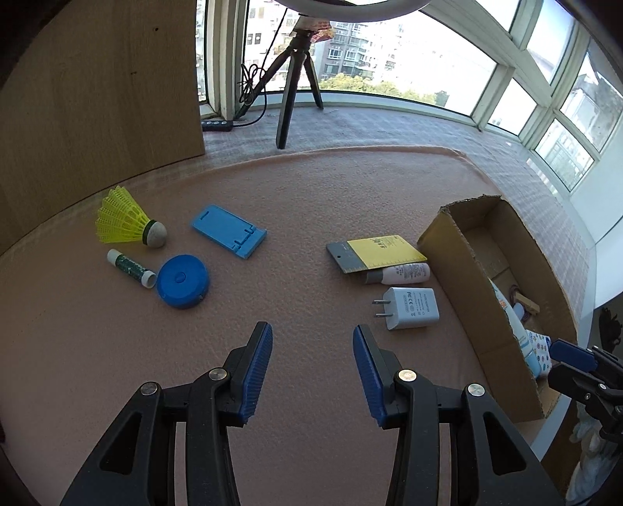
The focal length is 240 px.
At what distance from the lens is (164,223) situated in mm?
227

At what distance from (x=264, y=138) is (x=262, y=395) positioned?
0.348 m

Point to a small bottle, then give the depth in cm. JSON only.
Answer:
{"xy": [401, 273], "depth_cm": 21.9}

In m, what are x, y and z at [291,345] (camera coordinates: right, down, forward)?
(-0.018, 0.066, 0.187)

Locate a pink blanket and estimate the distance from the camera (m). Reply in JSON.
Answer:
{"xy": [312, 218], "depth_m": 0.259}

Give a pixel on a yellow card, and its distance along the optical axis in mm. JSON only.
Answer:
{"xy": [378, 253], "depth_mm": 234}

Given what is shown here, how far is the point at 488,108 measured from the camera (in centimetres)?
57.3

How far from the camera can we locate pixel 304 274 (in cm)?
22.2

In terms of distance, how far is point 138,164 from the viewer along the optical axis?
0.252 metres

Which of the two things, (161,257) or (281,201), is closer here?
(161,257)

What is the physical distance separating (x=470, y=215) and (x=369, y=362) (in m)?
0.277

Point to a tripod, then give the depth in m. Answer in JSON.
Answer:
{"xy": [290, 78], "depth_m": 0.270}

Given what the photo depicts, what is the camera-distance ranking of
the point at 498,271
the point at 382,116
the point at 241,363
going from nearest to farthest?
the point at 241,363 → the point at 498,271 → the point at 382,116

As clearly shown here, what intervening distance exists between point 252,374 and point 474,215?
32.8cm

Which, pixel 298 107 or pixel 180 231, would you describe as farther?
pixel 298 107

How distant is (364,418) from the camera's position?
0.163 m

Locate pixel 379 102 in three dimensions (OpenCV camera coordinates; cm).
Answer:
(16.6, -40.9, 48.5)

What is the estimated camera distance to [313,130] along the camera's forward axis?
36.9 cm

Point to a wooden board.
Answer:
(97, 78)

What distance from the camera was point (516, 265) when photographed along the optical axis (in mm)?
261

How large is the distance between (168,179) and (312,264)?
22.7 cm

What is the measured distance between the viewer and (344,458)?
14.3cm
